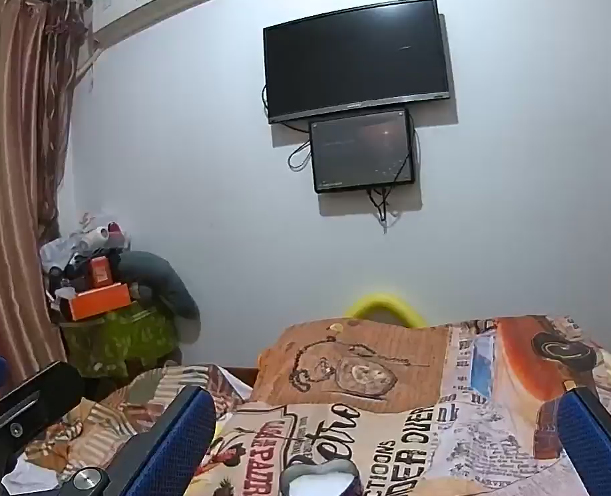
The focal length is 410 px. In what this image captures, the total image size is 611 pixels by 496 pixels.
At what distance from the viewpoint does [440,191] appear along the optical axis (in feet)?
4.990

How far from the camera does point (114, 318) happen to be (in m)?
1.625

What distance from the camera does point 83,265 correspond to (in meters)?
1.636

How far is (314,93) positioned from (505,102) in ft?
2.449

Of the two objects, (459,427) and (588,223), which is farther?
(588,223)

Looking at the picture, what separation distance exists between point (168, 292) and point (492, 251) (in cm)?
142.3

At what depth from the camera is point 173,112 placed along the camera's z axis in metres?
1.889

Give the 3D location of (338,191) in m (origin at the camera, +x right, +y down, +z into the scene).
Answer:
(0.130, -0.228, 1.660)

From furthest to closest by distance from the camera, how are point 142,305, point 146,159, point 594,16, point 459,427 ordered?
point 146,159 → point 142,305 → point 594,16 → point 459,427

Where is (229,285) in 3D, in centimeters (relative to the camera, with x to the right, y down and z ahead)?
(-35.4, 17.0, 189.3)

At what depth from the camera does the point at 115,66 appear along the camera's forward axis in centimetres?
200.2

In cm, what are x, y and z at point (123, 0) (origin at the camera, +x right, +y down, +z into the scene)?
(-105.0, -133.4, 178.4)

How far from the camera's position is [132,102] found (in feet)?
6.479

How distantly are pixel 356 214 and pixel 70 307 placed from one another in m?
1.263

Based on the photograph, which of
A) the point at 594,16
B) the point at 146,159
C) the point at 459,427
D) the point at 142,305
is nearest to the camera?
the point at 459,427

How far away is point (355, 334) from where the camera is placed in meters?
0.982

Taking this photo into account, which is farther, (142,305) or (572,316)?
(142,305)

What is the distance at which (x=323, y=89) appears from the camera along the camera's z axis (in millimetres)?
1544

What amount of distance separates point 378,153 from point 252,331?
3.227 feet

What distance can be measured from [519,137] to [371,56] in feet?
2.143

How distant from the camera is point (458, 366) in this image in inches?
32.99

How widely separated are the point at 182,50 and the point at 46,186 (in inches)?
40.70

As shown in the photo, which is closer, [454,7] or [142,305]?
[454,7]
